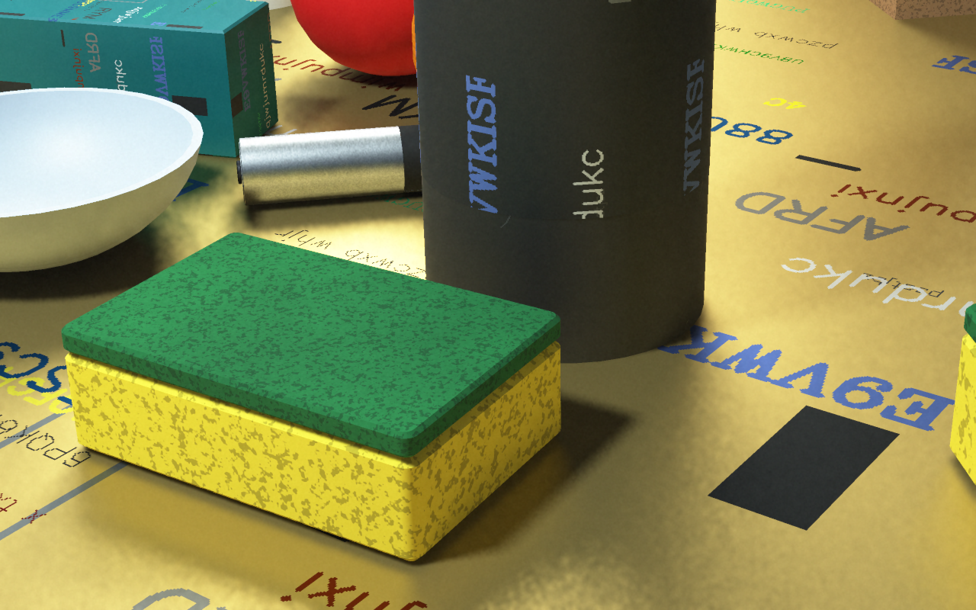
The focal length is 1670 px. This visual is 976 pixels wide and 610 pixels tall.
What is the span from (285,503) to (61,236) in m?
0.134

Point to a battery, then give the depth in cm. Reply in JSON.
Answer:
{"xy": [329, 165], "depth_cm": 51.3}

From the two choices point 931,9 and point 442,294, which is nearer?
point 442,294

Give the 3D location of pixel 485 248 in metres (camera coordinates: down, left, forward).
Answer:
(-0.014, 0.001, 0.419)

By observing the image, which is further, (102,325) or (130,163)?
(130,163)

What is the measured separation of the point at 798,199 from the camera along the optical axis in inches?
20.40

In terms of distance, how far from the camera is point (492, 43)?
0.393 m

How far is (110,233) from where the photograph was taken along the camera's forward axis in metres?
0.467

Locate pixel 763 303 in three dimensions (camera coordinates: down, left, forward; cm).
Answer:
(0.0, -7.5, 45.4)

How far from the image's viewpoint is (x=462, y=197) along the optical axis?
0.417 metres

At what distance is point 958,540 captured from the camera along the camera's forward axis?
0.352m

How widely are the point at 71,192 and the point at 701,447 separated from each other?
23.7cm

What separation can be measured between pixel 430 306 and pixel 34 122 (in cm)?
20.9

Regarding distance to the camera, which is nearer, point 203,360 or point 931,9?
point 203,360

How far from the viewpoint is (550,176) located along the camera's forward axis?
0.403 m

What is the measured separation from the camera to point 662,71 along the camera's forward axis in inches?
15.70

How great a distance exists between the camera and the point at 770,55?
2.119 ft

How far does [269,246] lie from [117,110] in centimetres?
14.0
